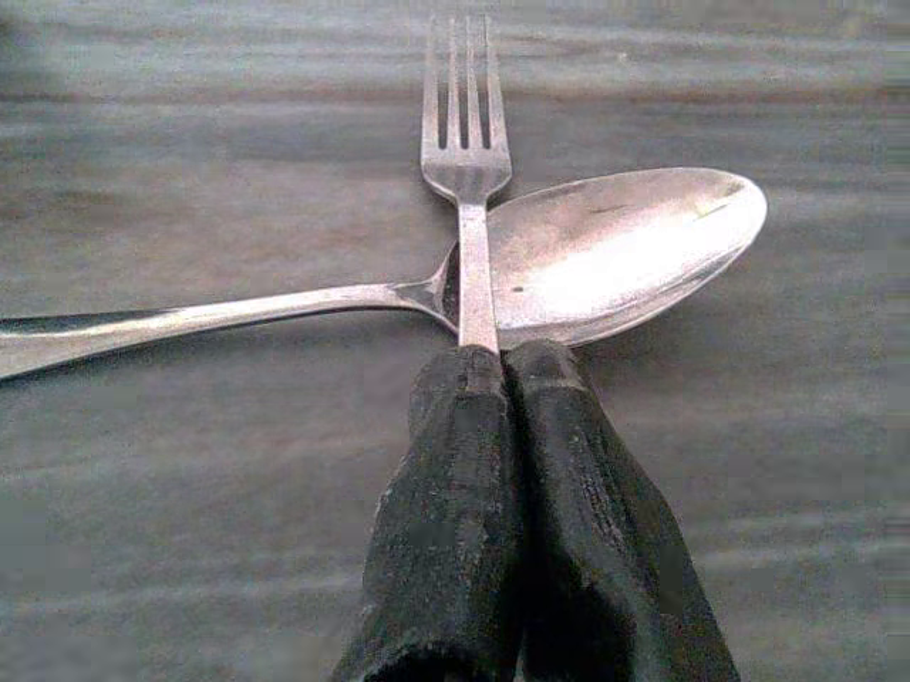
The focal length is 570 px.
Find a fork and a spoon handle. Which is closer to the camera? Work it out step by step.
Fork: pixel (465, 169), depth ≈ 16.2 cm
Spoon handle: pixel (33, 341), depth ≈ 12.4 cm
Compare the depths: 12.4 < 16.2
Closer to the camera: spoon handle
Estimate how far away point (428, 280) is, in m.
0.138
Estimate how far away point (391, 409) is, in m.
0.115
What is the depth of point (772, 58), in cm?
17.3
